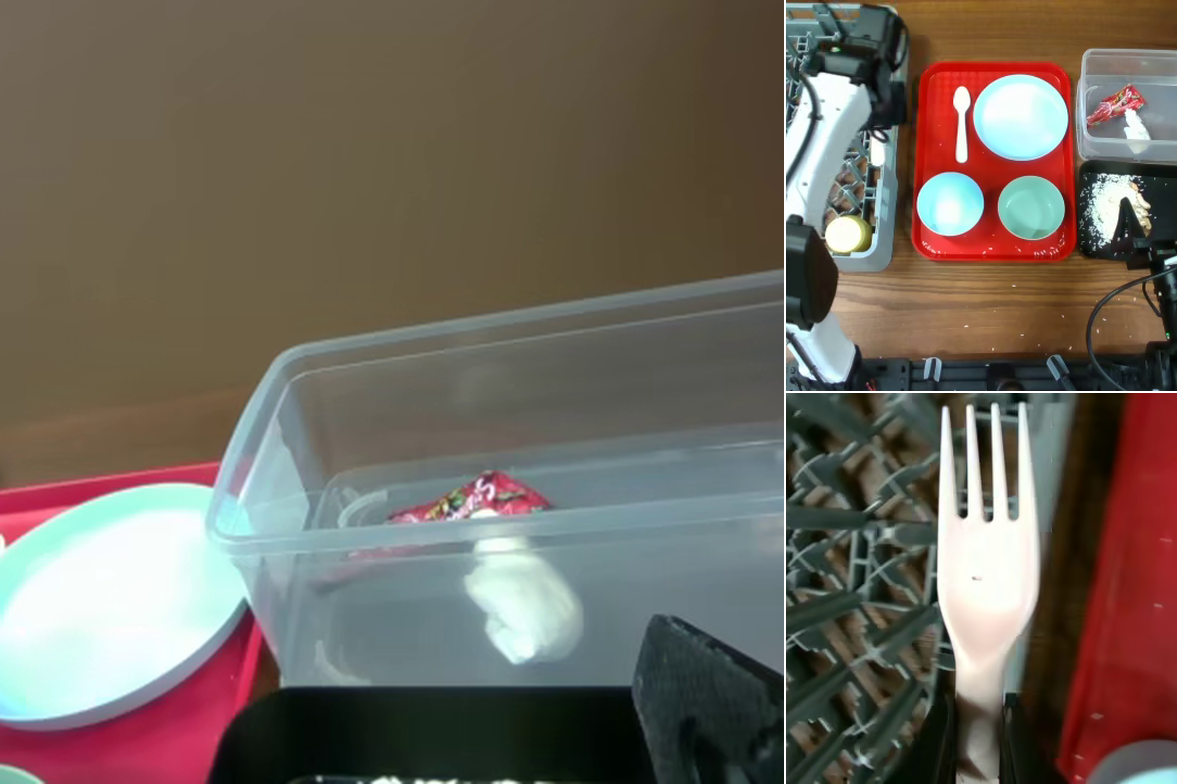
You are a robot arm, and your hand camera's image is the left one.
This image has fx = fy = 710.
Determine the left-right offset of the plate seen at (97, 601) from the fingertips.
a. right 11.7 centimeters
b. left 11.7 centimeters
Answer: b
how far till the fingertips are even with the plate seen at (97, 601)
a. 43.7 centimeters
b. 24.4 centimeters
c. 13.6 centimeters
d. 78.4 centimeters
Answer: b
